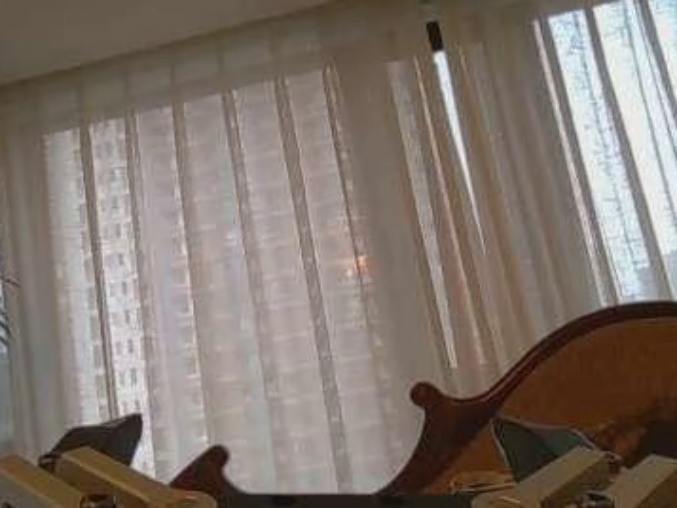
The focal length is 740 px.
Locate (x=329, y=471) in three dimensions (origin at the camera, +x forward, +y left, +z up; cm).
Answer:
(242.8, 3.2, -71.2)

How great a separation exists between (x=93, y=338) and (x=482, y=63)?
169.7 centimetres

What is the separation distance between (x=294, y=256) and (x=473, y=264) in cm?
60.2

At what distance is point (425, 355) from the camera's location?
2.460 meters

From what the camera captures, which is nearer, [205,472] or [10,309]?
[205,472]

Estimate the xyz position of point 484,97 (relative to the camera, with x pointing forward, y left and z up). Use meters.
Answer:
(2.629, -0.506, 0.546)

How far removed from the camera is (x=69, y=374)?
2.610m

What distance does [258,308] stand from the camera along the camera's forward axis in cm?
255.8

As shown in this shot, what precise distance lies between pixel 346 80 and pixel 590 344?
4.438 feet

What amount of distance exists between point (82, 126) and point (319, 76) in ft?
3.048

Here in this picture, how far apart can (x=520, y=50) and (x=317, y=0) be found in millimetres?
739

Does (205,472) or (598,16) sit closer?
(205,472)

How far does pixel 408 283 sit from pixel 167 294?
84.8cm

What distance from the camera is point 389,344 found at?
8.137ft

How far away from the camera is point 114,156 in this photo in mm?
2738

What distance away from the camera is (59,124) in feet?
9.184

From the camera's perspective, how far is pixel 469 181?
256.7 cm

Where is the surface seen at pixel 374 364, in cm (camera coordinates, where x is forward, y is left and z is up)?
(247.3, -11.7, -36.8)

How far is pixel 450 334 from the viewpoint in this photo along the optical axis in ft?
8.093

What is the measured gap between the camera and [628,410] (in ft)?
5.083
